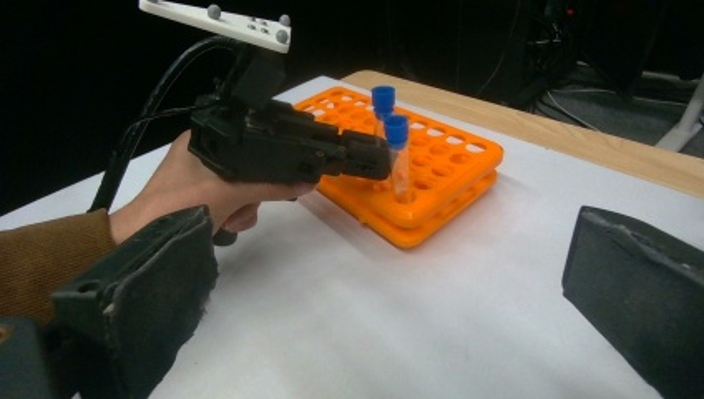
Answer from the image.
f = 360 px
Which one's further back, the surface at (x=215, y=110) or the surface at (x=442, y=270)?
the surface at (x=442, y=270)
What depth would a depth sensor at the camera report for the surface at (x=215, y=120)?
approx. 21.0 cm
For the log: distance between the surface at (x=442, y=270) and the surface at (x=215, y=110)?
approx. 19.7 cm
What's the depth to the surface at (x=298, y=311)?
approx. 26.8 cm
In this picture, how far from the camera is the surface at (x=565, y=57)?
approx. 177.6 cm
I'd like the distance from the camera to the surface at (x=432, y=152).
approx. 32.8 cm
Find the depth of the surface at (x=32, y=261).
approx. 19.4 cm
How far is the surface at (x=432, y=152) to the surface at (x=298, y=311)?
approx. 18.0 cm
